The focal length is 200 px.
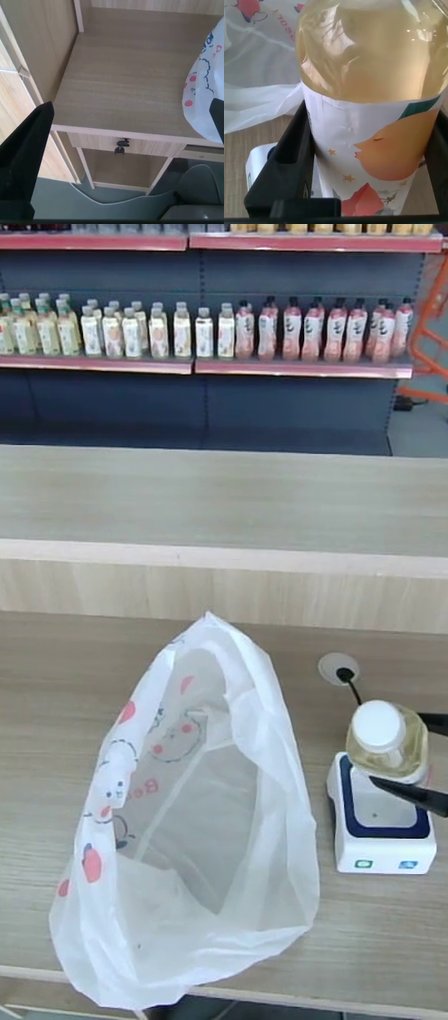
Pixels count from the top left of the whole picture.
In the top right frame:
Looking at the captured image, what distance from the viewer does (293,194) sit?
69 mm

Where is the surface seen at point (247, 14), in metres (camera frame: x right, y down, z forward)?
(-0.140, -0.156, 0.330)

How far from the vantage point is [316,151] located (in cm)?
10.1

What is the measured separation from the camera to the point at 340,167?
9.3 centimetres

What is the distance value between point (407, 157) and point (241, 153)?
0.199m

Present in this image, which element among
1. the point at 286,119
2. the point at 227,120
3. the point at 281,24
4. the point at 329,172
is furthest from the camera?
the point at 281,24

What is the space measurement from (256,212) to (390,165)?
0.055 metres

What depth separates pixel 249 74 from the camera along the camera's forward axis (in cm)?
28.4

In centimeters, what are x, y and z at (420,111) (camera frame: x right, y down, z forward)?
(3.1, 0.0, 7.2)

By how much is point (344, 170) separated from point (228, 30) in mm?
289

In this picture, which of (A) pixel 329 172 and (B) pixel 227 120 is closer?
(A) pixel 329 172

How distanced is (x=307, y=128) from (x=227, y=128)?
5.51 inches

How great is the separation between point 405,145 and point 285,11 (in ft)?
1.114

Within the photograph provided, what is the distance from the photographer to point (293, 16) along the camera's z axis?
347 millimetres

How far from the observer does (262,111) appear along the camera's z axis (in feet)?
0.709

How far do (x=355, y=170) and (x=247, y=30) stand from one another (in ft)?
1.007

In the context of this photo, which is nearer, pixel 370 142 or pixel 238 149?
pixel 370 142

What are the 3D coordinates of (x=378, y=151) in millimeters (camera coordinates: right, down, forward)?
(17, 16, 81)

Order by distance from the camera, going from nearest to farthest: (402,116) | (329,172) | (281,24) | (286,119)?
(402,116) → (329,172) → (286,119) → (281,24)

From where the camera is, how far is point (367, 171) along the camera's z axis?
0.090 meters

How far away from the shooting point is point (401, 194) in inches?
4.43

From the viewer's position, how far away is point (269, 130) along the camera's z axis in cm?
25.5
